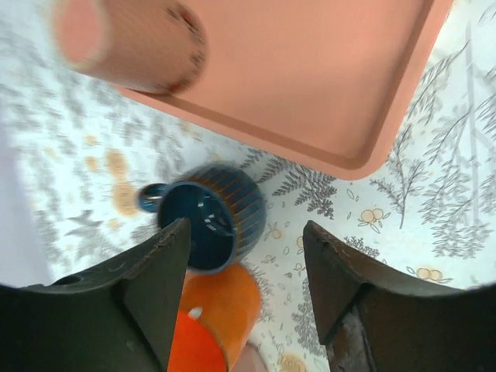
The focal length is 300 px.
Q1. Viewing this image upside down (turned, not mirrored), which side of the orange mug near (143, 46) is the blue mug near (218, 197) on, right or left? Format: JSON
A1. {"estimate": "left"}

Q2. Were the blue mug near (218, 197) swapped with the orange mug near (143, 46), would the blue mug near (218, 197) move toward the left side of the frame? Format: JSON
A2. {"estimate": "yes"}

